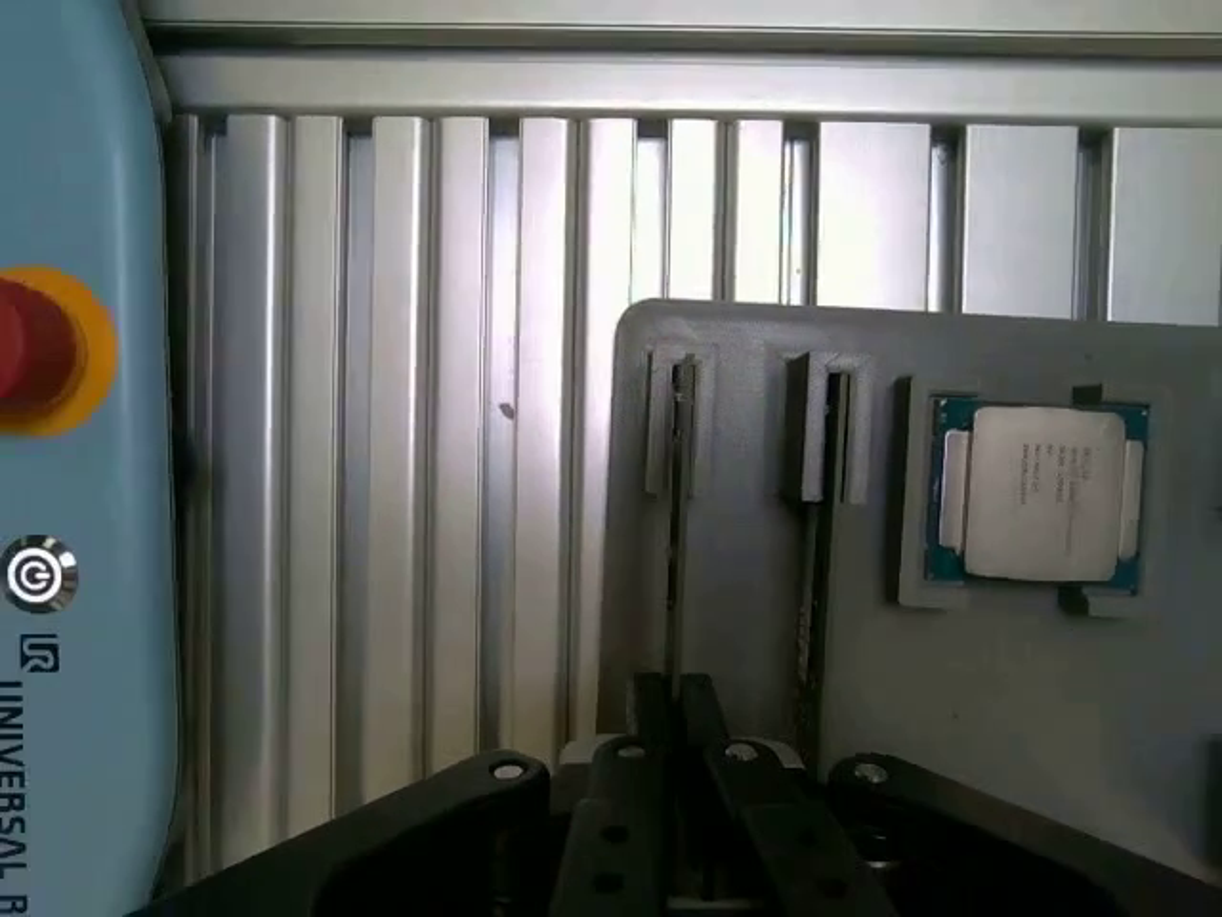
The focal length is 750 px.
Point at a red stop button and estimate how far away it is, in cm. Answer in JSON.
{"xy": [41, 348], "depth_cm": 14.9}
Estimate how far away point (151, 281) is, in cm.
16.8
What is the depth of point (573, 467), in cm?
20.5
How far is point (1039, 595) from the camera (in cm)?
19.6
